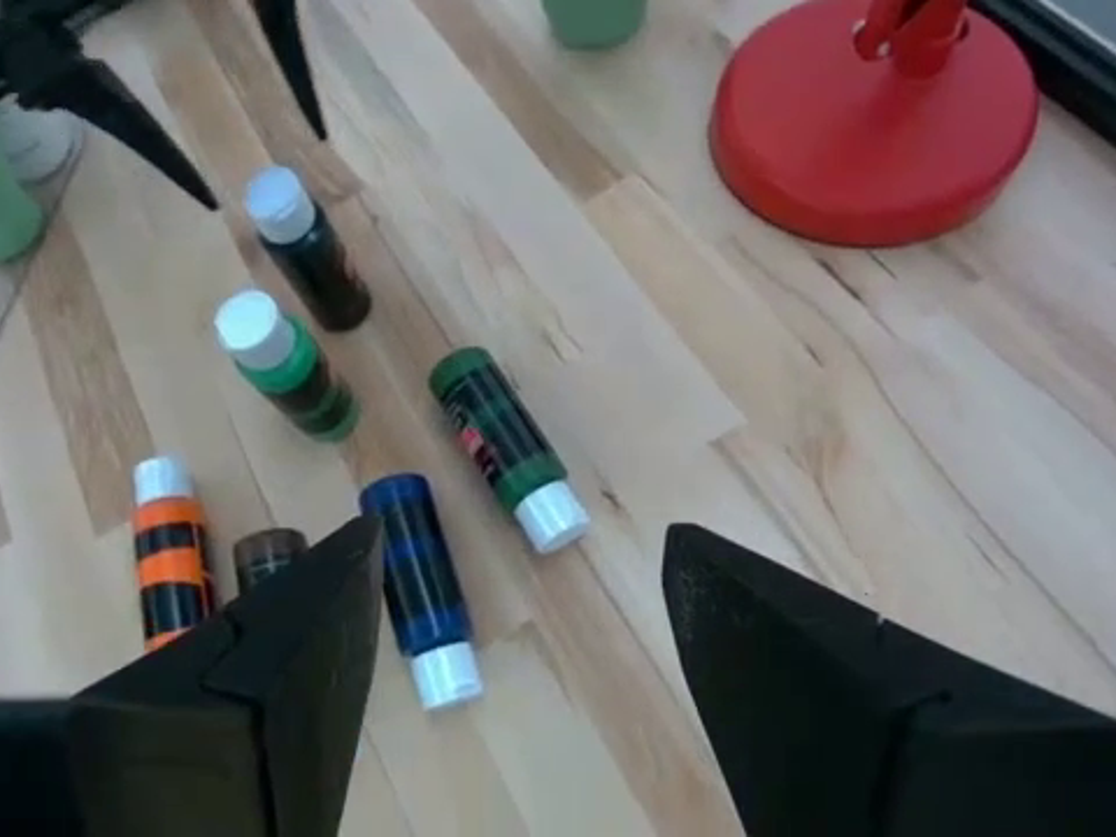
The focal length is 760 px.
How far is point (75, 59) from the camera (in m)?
0.276
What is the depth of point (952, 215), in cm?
35.3
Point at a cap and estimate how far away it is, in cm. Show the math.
Pixel: (552, 512)
Edge pixels: (537, 491), (568, 543)
Size in pixels = √((568 − 537)² + (543 − 491)²) = 61 px
Actual size ≈ 2.6 cm
Distance from the camera = focal length × actual size / size in pixels = 760 × 2.6 / 61 = 32.4 cm
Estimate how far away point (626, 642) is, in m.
0.325
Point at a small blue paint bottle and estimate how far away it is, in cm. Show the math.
Pixel: (421, 596)
Edge pixels: (391, 478), (454, 704)
Size in pixels = √((454 − 391)² + (704 − 478)²) = 235 px
Actual size ≈ 9.9 cm
Distance from the camera = focal length × actual size / size in pixels = 760 × 9.9 / 235 = 32.0 cm
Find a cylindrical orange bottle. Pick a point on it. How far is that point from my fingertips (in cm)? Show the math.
Where the fingertips would meet: at (533, 553), depth ≈ 10.9 cm
Cylindrical orange bottle: at (173, 577), depth ≈ 34.1 cm
Ahead = object depth − fingertip depth = 34.1 − 10.9 = 23.2 cm
Right of the fingertips ≈ -14.0 cm
Down from the fingertips ≈ 5.1 cm
Distance = √(ahead² + right² + down²) = √(23.2² + (-14.0)² + 5.1²) = 27.6 cm
